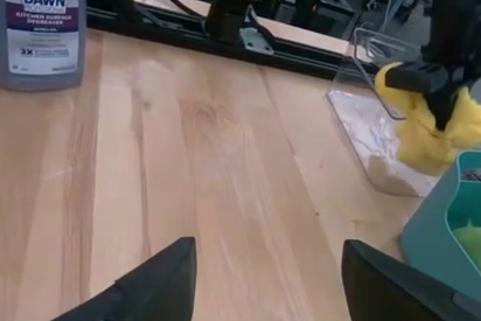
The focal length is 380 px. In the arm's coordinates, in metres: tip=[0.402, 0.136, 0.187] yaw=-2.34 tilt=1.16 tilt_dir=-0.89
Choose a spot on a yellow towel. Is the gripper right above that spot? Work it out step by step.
Yellow towel: pixel (430, 145)
Spot straight below the gripper: below the picture
Error right in the picture ≈ 0.270 m
Error up in the picture ≈ 0.299 m
Picture right, in the arm's axes = (cos(yaw), sin(yaw)) = (cos(-2.34), sin(-2.34)) = (-0.696, -0.718)
Picture up, in the arm's axes = (-sin(yaw), cos(yaw)) = (0.718, -0.696)
Move = error right × picture right + error up × picture up = 0.270 × (-0.696, -0.718) + 0.299 × (0.718, -0.696) = (0.027, -0.402) m
New position = tip + move = (0.402, 0.136) + (0.027, -0.402) = (0.429, -0.266) m
Length of the move = √(0.027² + (-0.402)²) = 0.403 m
Lined up (within 0.02 m)? 0.403 ≥ 0.02, so no
